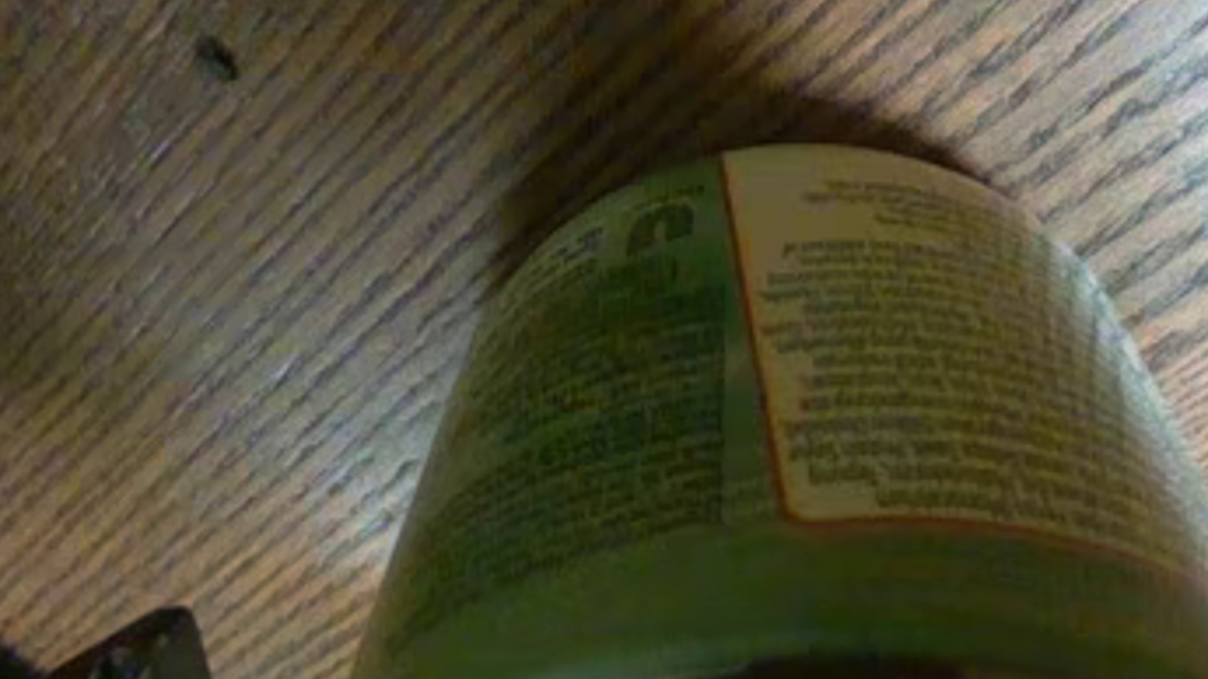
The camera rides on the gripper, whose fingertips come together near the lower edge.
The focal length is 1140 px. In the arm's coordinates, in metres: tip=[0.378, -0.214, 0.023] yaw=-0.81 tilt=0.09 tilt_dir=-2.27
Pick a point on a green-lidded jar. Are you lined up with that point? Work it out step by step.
Green-lidded jar: at (828, 628)
Where the gripper would land: (740, 424)
Offset right in the picture ≈ 0.005 m
Offset up in the picture ≈ 0.034 m (measured in the arm's xy plane; from this camera angle, the point appears below the landing spot)
Picture right, in the arm's axes = (cos(yaw), sin(yaw)) = (cos(-0.81), sin(-0.81)) = (0.689, -0.724)
Picture up, in the arm's axes = (-sin(yaw), cos(yaw)) = (0.724, 0.689)
Move = offset right × picture right + offset up × picture up = 0.005 × (0.689, -0.724) + 0.034 × (0.724, 0.689) = (0.028, 0.020) m
Target = tip + move = (0.378, -0.214) + (0.028, 0.020) = (0.406, -0.194) m
Distance to move = √(0.028² + 0.020²) = 0.034 m
Lined up (within 0.02 m)? 0.034 ≥ 0.02, so no
